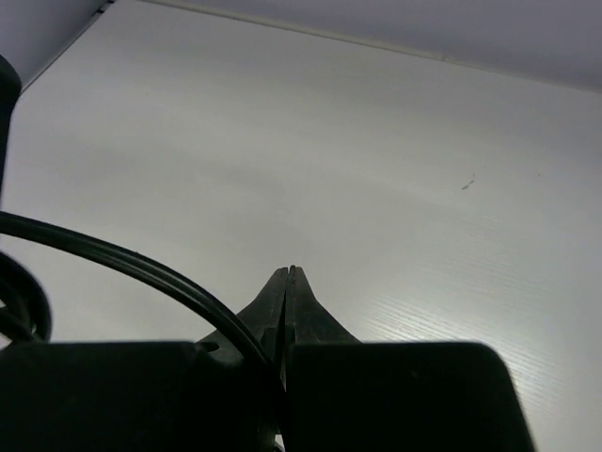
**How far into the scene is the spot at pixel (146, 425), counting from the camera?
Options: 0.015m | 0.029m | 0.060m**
0.029m

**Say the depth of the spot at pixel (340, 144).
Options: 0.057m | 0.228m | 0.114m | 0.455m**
0.455m

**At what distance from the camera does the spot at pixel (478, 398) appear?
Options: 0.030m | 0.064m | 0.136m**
0.030m

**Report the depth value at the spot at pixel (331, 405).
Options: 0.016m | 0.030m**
0.030m

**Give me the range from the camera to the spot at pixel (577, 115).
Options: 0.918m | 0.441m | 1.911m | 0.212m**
0.441m

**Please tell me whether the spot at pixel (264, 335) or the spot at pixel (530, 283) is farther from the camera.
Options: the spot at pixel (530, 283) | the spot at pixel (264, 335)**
the spot at pixel (530, 283)

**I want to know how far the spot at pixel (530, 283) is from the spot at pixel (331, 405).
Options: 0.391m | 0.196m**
0.391m

